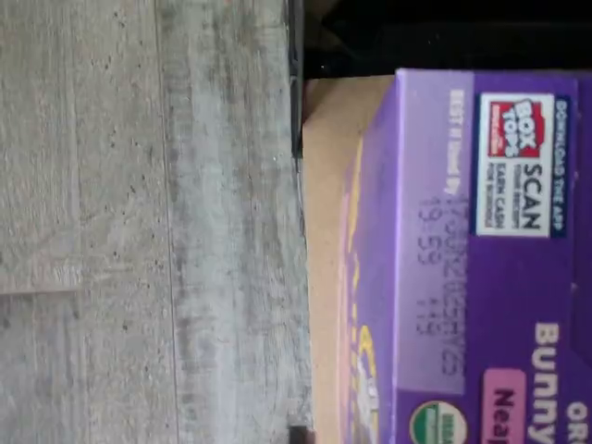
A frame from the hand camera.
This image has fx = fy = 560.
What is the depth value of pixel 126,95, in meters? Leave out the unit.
0.370
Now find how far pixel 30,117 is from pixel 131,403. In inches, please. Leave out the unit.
7.8
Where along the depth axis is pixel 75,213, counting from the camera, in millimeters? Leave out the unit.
368
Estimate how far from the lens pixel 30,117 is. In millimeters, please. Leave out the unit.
368
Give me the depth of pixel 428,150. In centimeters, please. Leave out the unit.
9.8
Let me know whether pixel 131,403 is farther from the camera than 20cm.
Yes
